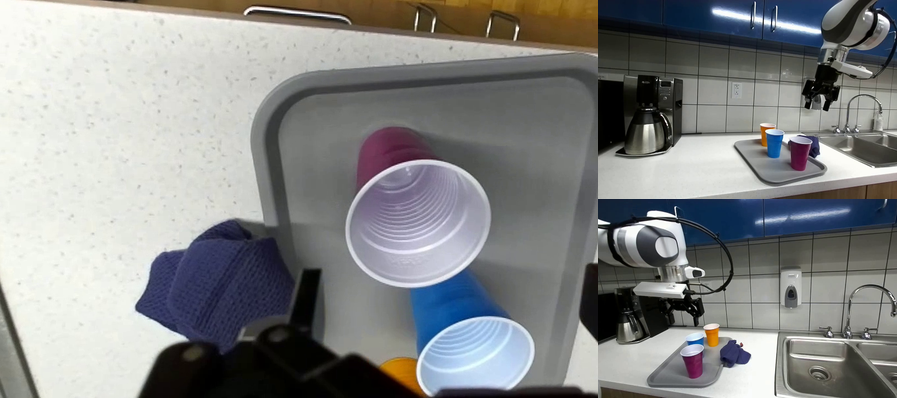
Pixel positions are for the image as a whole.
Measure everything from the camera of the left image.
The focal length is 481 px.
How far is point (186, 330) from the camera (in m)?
0.373
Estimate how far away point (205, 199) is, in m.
0.412
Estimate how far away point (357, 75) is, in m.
0.361
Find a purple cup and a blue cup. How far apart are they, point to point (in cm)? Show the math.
Purple cup: at (392, 148), depth ≈ 33.3 cm
Blue cup: at (456, 305), depth ≈ 37.1 cm
Offset in the image plane ≈ 12.6 cm
Depth offset = 37.1 - 33.3 = 3.8 cm
Straight-line distance = sqrt(offset in the image plane^2 + depth offset^2) = sqrt(12.6^2 + 3.8^2) = 13.2 cm
